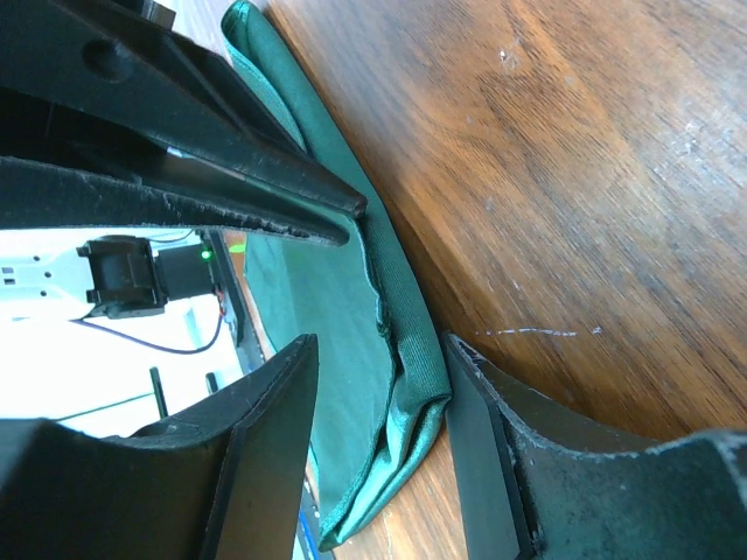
[request] In this wrist-cam shot, is the cloth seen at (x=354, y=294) on the left or the right side of the fingers?
[reply] The answer is left.
